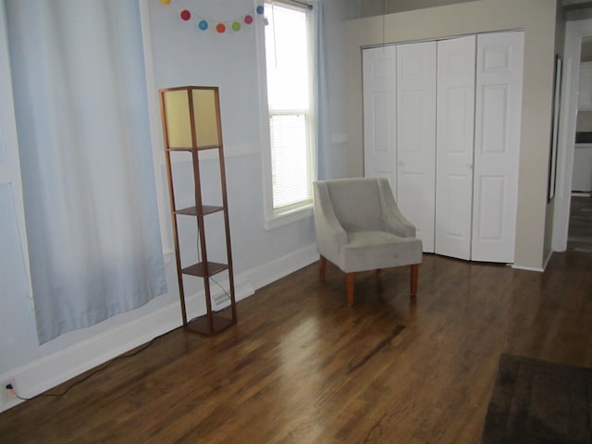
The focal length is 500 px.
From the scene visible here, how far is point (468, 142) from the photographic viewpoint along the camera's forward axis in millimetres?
4375

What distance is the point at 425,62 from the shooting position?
4.46m

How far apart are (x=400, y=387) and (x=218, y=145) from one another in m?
1.75

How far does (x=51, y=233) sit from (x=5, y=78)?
29.6 inches

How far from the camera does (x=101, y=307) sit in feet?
9.17

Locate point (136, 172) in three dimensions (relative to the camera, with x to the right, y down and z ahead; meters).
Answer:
(-0.92, -0.29, 2.91)

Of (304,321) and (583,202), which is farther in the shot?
(583,202)

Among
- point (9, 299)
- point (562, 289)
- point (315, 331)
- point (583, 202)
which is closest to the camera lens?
point (9, 299)

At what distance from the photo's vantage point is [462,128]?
4.39 m

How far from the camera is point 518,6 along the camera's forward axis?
13.0 feet

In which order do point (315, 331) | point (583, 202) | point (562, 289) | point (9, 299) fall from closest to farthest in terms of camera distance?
1. point (9, 299)
2. point (315, 331)
3. point (562, 289)
4. point (583, 202)

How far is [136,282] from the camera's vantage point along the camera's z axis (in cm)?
297

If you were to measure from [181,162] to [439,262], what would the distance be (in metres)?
2.53

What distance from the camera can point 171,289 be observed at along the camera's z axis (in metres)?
3.33

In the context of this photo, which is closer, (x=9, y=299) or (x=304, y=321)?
(x=9, y=299)

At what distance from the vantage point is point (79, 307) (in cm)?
268

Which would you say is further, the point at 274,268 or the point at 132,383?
the point at 274,268

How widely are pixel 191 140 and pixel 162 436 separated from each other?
5.19 feet

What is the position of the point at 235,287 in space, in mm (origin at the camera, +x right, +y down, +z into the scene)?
(-458, 493, 3818)

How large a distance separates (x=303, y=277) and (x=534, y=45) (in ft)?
8.54

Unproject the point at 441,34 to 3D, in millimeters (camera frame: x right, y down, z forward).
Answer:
(1248, -1604, 4324)

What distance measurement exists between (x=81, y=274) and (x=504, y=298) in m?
2.85

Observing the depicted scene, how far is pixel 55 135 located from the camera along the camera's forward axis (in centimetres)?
248
